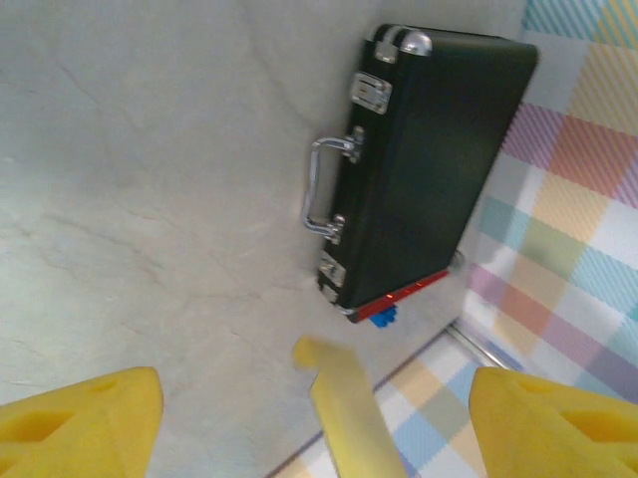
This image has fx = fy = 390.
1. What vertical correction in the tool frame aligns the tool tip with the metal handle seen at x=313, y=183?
down by 4.7 cm
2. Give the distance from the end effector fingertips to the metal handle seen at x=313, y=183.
30.7 cm
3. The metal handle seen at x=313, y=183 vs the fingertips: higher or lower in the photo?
higher
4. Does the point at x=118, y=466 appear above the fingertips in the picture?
no
